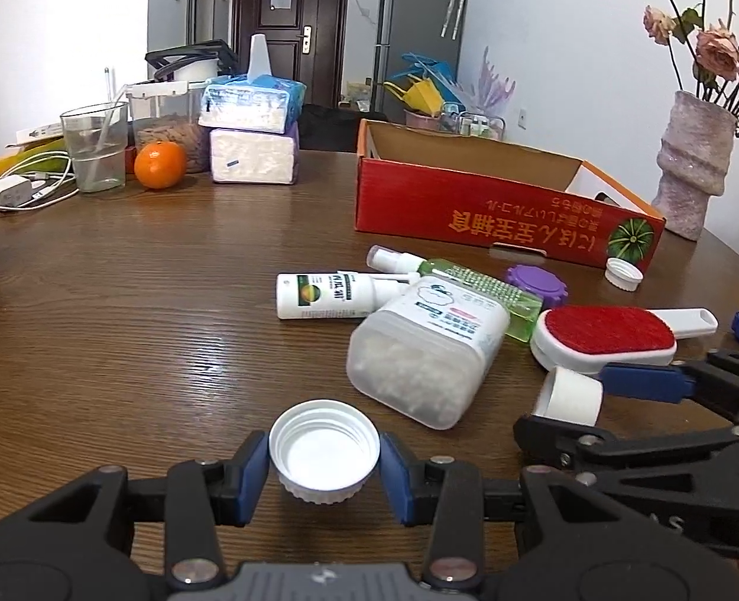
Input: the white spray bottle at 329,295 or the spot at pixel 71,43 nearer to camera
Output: The white spray bottle at 329,295.
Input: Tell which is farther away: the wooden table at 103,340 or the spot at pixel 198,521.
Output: The wooden table at 103,340.
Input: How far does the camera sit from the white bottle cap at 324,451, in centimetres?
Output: Around 14.9 cm.
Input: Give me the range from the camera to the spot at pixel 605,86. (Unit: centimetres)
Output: Around 119.3 cm.
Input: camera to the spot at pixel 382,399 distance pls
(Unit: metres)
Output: Around 0.220 m.
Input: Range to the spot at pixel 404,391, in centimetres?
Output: Around 21.2 cm.
